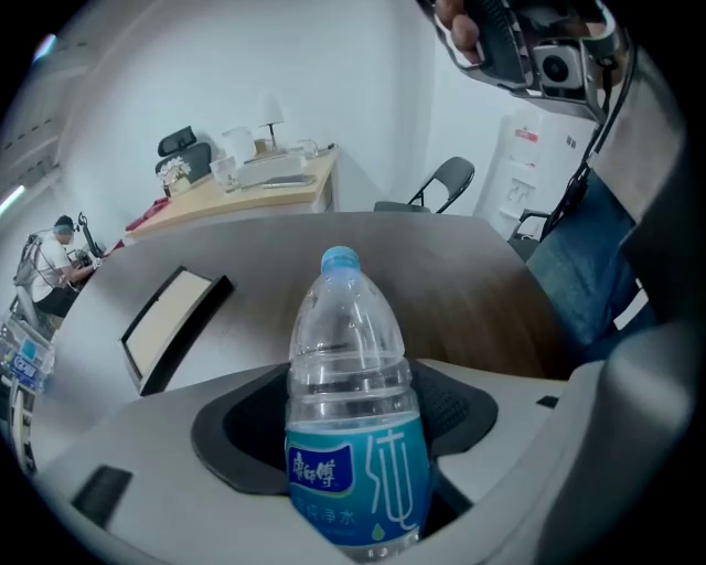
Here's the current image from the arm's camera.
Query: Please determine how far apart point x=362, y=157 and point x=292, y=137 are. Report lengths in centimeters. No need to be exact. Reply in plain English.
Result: Around 55 centimetres, point to point.
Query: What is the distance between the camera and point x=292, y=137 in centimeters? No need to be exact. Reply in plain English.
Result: About 98 centimetres from the camera.
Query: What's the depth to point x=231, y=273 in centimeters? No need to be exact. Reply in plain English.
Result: 18 centimetres or so.
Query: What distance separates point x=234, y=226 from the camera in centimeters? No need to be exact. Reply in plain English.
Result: The depth is 26 centimetres.
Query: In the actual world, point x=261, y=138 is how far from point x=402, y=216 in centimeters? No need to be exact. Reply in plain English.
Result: It's about 140 centimetres.
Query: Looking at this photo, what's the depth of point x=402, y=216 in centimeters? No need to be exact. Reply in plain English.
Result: Approximately 26 centimetres.
